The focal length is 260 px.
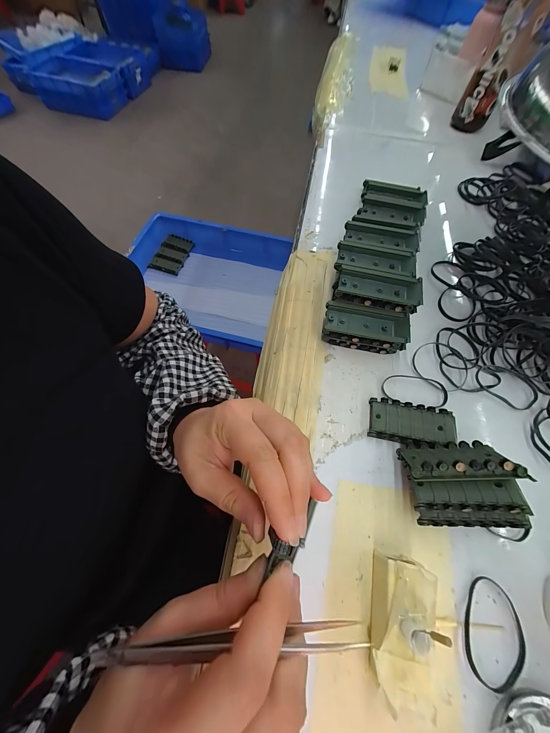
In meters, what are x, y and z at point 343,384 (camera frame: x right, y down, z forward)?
(0.082, 0.021, 0.304)

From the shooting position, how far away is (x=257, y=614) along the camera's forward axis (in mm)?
113

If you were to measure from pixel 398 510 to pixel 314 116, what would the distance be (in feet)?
2.739

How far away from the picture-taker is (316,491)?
169 mm

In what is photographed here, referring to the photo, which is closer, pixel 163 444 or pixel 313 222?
pixel 163 444

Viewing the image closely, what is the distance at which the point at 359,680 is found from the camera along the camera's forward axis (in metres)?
0.202

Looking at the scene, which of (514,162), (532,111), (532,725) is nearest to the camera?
(532,725)

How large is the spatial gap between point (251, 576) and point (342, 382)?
21.4 cm

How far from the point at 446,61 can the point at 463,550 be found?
1.005m

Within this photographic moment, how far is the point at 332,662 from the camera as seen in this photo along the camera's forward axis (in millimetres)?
208

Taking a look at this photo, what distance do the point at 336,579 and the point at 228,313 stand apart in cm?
60.2

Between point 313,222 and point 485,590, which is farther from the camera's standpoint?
point 313,222

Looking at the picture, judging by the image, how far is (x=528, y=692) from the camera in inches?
7.87

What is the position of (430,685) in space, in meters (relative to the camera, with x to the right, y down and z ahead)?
(0.107, 0.217, 0.179)

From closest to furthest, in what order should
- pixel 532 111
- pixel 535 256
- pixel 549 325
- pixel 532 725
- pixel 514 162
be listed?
pixel 532 725 → pixel 532 111 → pixel 549 325 → pixel 535 256 → pixel 514 162

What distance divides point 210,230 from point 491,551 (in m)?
0.862

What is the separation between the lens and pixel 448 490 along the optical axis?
0.228m

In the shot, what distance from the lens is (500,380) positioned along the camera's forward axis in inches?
12.09

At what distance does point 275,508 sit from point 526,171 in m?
0.798

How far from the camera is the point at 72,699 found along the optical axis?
0.155m

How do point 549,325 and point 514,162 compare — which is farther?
point 514,162

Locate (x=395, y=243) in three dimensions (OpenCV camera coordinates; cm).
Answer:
(16.4, -16.9, 34.0)

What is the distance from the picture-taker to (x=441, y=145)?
0.572 meters
